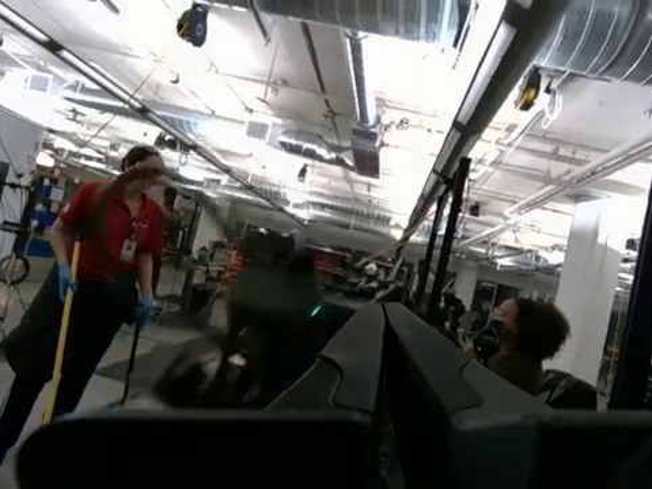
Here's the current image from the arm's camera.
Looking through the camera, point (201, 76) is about 4.623 metres away.
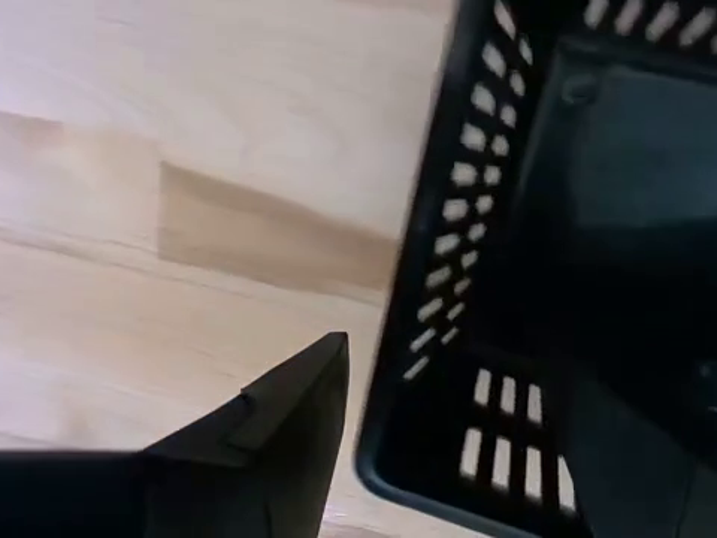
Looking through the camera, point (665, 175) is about 0.115 metres away.
